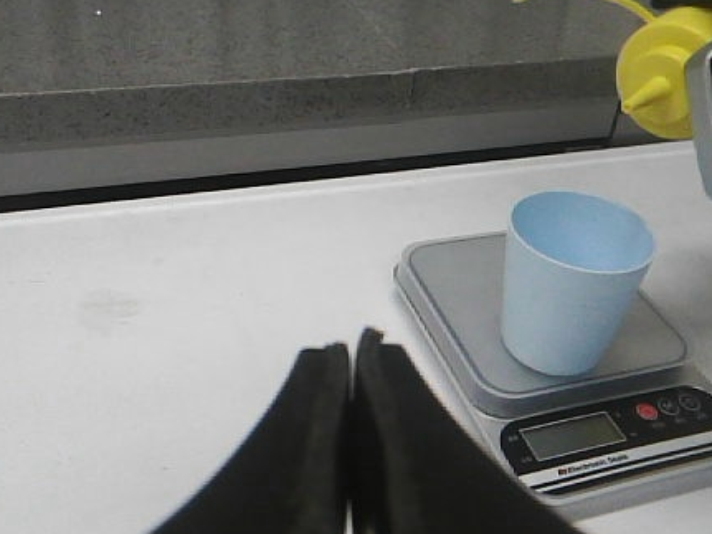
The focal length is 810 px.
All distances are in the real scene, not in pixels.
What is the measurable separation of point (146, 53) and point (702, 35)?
1.368 ft

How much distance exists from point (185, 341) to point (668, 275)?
0.354 m

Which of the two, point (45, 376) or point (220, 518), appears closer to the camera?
point (220, 518)

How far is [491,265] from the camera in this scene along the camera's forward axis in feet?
1.773

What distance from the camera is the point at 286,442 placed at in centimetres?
9.3

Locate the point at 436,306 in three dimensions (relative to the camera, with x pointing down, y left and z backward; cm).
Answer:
(2.4, -5.0, -50.2)

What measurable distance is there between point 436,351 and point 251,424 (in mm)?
119

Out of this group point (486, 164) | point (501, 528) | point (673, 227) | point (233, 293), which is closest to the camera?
point (501, 528)

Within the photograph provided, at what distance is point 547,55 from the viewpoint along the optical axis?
68.8cm

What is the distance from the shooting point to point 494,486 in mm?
82

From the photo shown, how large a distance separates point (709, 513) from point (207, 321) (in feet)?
1.019

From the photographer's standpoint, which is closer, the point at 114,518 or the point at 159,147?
the point at 114,518

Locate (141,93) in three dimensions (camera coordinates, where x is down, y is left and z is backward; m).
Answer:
(-0.126, 0.156, -0.582)

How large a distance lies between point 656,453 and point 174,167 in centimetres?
40.4

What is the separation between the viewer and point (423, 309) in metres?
0.511

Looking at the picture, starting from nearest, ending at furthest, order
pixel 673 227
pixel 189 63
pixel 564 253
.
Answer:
pixel 564 253
pixel 189 63
pixel 673 227

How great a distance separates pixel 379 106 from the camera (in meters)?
0.652

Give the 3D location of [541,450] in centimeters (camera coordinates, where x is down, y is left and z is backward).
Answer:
(9.6, -9.8, -43.8)

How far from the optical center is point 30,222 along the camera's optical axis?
60.4 cm

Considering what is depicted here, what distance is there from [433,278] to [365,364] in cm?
41.1

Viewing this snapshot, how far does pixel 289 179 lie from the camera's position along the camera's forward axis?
2.253 ft

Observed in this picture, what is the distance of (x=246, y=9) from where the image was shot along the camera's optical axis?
2.393ft

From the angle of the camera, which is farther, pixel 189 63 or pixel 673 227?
pixel 673 227
